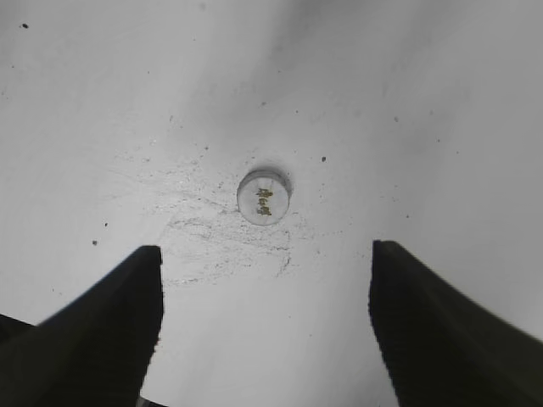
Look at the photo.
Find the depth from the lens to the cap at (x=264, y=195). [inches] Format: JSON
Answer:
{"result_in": 8.7}
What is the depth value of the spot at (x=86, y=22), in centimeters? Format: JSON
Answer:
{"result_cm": 20.5}
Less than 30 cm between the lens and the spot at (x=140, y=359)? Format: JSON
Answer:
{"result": true}
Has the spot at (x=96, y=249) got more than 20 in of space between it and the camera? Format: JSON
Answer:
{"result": false}
